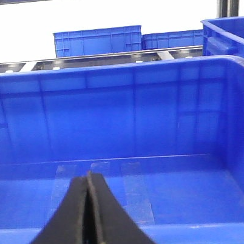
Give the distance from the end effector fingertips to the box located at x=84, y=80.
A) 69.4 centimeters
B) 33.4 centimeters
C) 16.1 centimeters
B)
